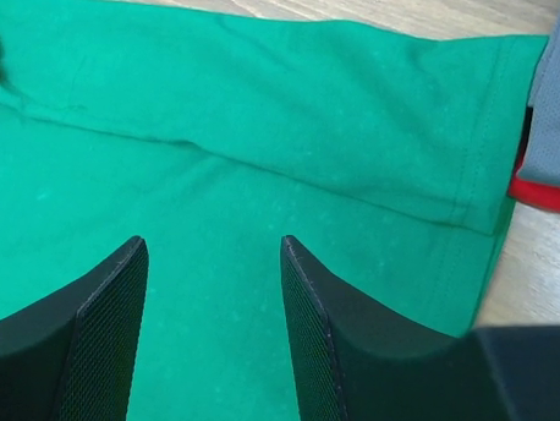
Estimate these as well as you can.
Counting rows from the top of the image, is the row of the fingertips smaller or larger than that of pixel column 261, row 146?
larger
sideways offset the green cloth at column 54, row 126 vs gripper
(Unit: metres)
0.132 left
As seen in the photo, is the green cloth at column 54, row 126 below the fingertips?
no
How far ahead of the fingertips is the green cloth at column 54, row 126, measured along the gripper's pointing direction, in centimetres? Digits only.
20.0
